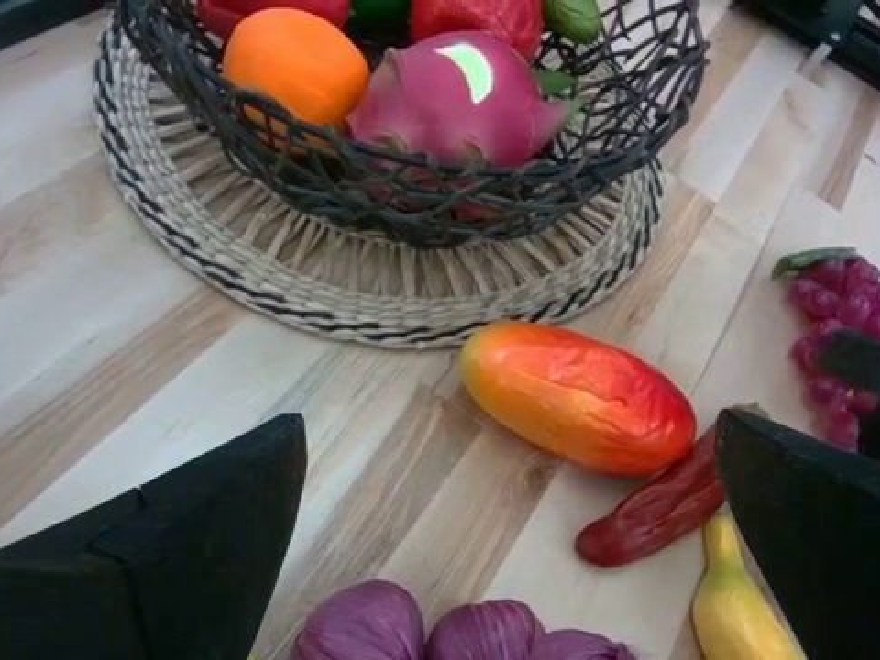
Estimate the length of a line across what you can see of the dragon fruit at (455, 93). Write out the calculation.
Actual size ≈ 10.4 cm
Endpoints: (372, 74), (564, 120)
Size in the image = √((564 − 372)² + (120 − 74)²) = 197 px
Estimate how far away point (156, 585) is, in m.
0.063
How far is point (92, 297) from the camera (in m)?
0.289
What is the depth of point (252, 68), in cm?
28.9
